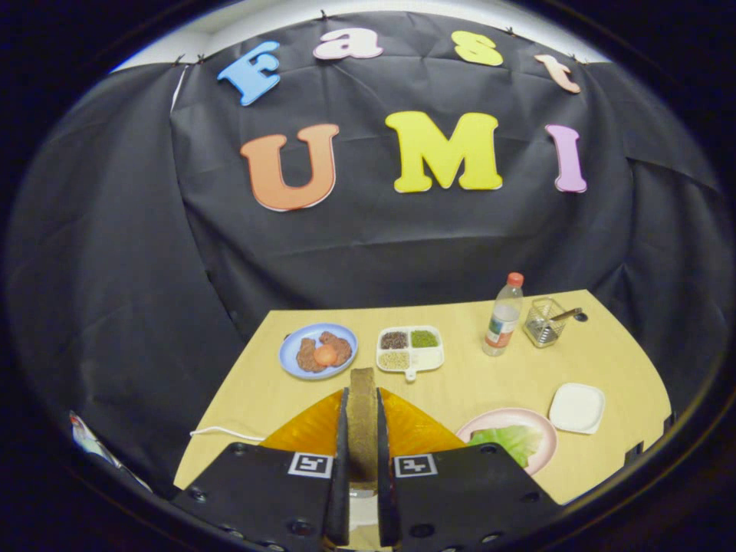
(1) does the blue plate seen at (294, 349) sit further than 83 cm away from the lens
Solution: No.
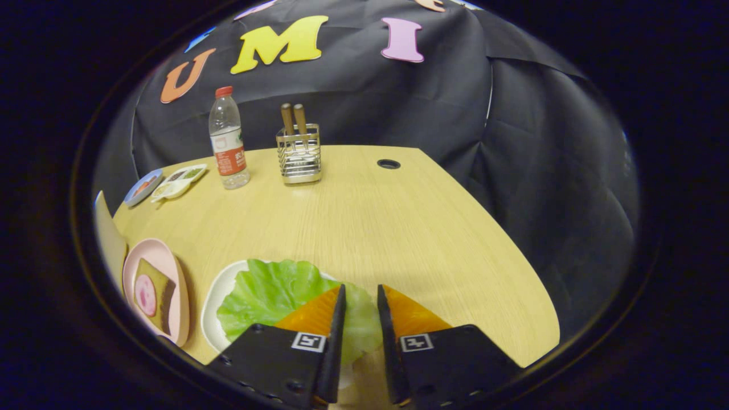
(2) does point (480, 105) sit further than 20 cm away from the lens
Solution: Yes.
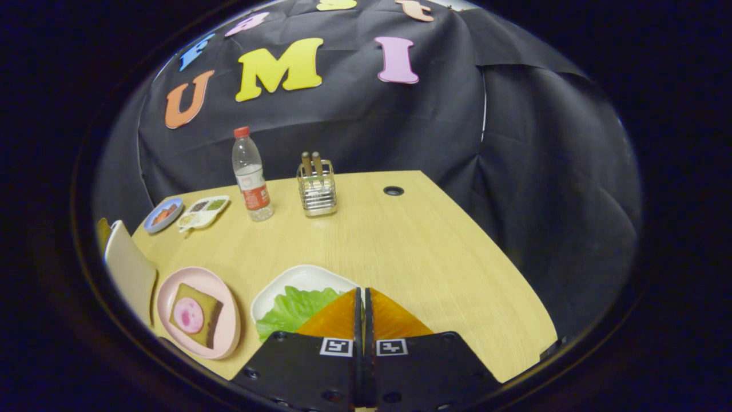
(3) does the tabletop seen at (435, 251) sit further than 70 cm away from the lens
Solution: No.
